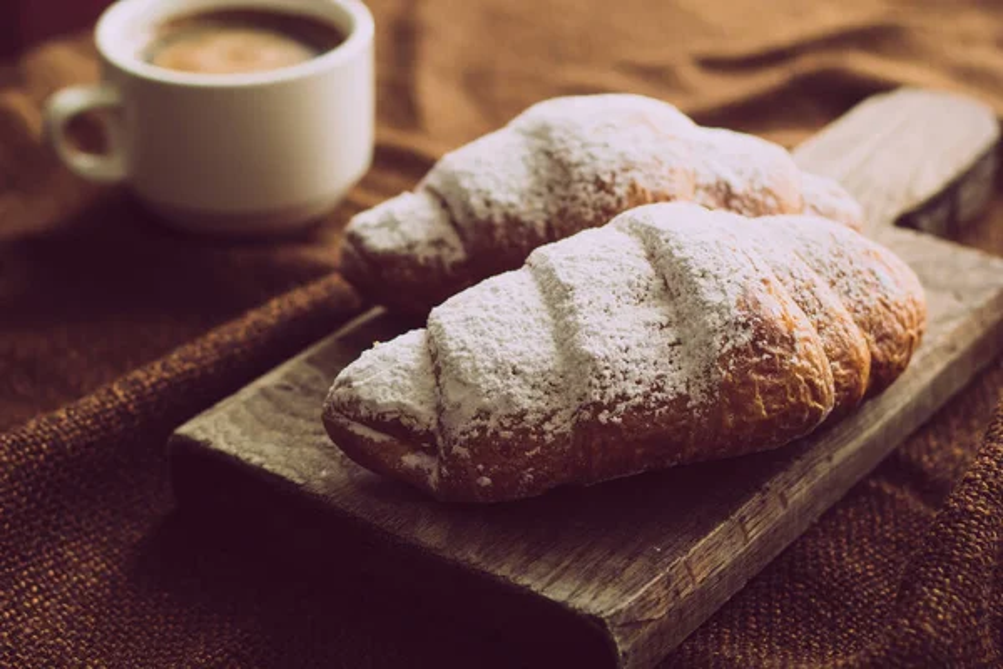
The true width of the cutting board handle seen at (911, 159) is 4.2 cm.
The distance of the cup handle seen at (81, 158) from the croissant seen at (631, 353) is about 22.5 cm.
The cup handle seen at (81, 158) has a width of 2.1 cm.
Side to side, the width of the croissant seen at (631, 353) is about 5.5 cm.
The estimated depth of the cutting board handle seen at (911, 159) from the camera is 59.7 cm.
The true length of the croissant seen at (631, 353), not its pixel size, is 13.8 cm.
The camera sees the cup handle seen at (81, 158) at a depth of 59.7 cm.
